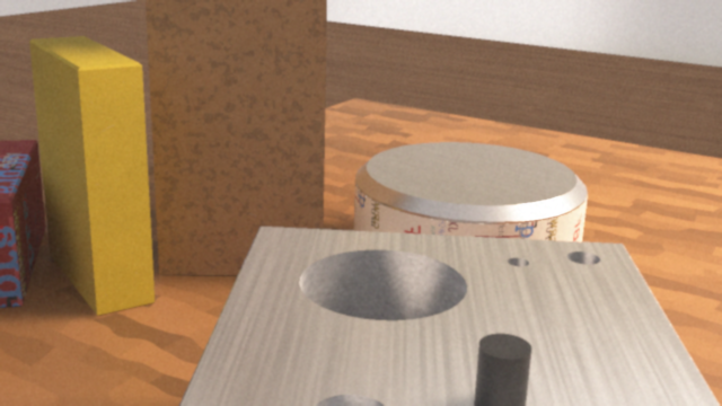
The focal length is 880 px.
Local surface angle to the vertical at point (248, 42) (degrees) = 0
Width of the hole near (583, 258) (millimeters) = 8
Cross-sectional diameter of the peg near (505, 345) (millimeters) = 9
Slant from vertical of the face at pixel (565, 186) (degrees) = 89
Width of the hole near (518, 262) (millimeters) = 5
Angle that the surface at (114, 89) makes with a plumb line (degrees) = 0
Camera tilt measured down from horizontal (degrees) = 20
